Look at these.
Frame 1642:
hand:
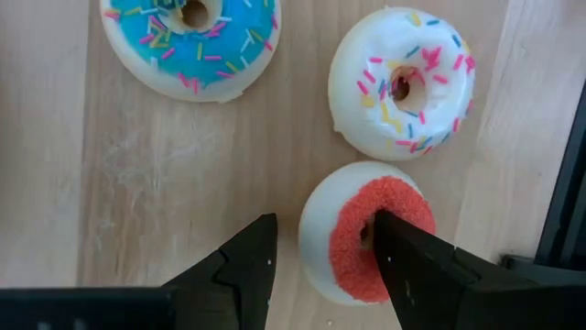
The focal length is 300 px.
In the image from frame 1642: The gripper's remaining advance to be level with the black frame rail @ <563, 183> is 29mm.
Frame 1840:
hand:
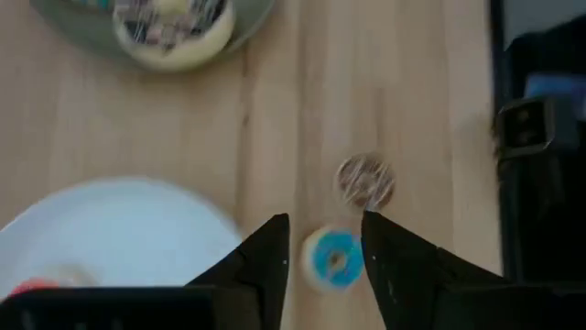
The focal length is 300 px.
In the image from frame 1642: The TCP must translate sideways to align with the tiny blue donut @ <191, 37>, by 41mm to the left.
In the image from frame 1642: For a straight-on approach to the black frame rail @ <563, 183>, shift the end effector 113mm to the right and 2mm up.
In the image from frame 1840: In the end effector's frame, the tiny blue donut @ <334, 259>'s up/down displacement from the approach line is 97mm down.
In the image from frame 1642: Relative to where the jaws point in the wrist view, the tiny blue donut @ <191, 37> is 62mm up.
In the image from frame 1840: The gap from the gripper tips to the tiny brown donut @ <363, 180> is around 161mm.
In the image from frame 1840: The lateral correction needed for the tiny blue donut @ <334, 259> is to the right.
